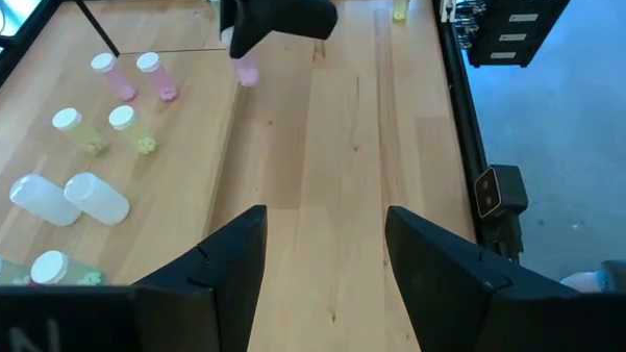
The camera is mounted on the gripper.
Suppose a depth sensor's output is colored so far things are bright and near things are dark. Which of the white cap at 50,264 or the pink bottle at 103,64 shows up darker?
[A] the white cap [B] the pink bottle
[A]

In pixel coordinates with the origin at the top-left and y increasing downward, which has the larger y value: the white cap at 50,264 or the pink bottle at 103,64?
[A] the pink bottle [B] the white cap
[B]

Towing the pink bottle at 103,64 and the white cap at 50,264 away from the lens together, is the white cap at 50,264 the trailing one?
[A] no [B] yes
[B]

For 'the gripper does not have the pink bottle at 103,64 on its ___ side' to be inaccurate in the camera view, which word goes in the blank, right or left?
[A] right [B] left
[B]

